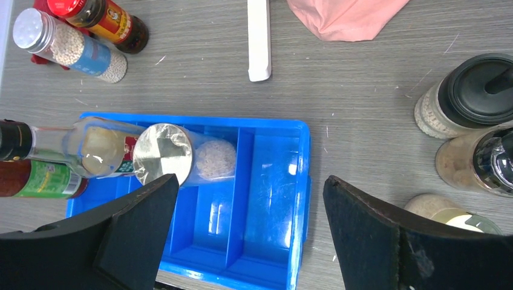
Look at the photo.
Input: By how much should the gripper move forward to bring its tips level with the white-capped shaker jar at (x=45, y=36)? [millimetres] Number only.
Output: 258
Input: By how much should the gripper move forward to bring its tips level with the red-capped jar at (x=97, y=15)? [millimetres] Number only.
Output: 308
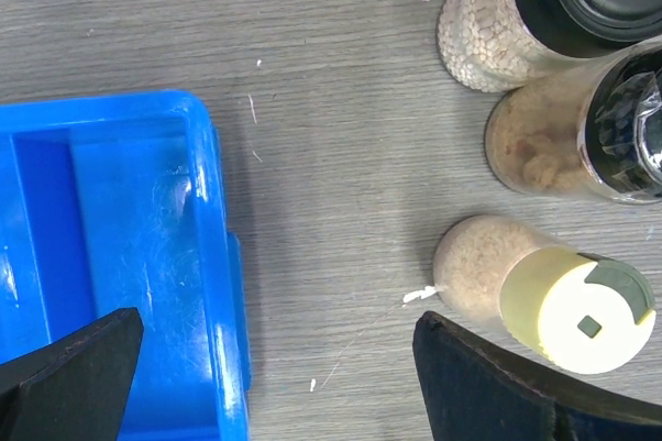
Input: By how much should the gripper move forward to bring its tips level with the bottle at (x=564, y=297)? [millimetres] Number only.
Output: 24
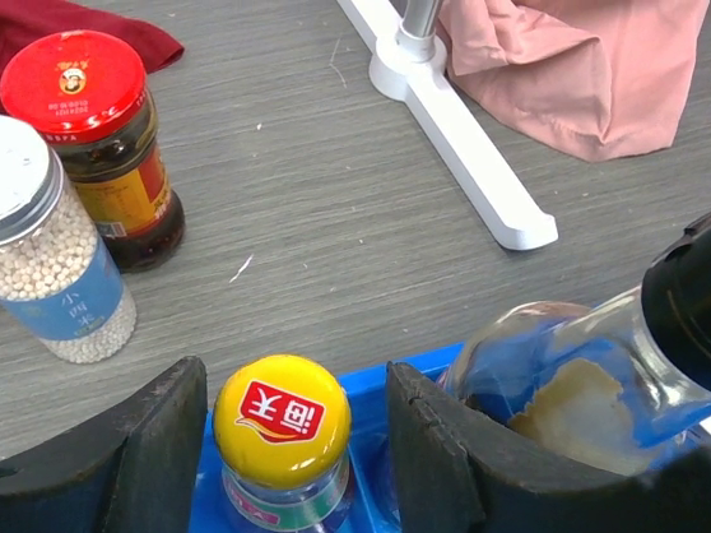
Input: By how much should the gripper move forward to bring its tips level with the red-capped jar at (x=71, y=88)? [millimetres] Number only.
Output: 154
